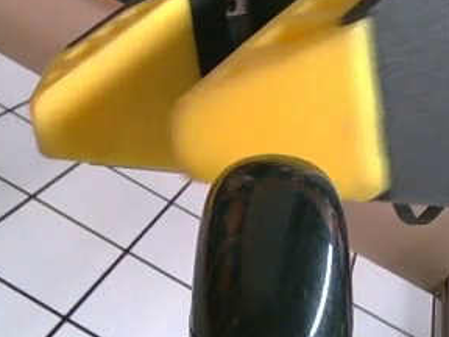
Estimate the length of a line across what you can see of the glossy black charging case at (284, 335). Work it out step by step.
True size ≈ 1.9 cm
Opposite edges: (190, 335), (351, 335)
Apparent size = 351 − 190 = 161 px
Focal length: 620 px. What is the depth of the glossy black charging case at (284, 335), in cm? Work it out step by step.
Distance from the camera = focal length × true size ÷ apparent size = 620 × 1.9 ÷ 161 = 7.3 cm
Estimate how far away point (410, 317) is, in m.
0.641
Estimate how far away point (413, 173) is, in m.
0.125
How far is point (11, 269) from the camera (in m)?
0.479
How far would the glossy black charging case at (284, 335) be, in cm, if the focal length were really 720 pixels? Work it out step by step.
Distance from the camera = focal length × true size ÷ apparent size = 720 × 1.9 ÷ 161 = 8.5 cm
